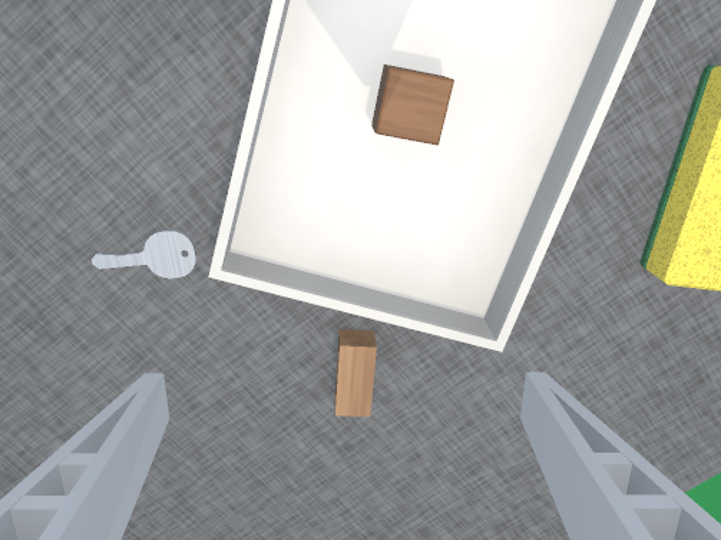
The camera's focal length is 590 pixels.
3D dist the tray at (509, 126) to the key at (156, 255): 20 centimetres
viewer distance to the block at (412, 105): 27 centimetres
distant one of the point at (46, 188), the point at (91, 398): The point at (91, 398)
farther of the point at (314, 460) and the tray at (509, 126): The point at (314, 460)
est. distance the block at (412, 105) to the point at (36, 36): 18 centimetres
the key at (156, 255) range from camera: 32 centimetres
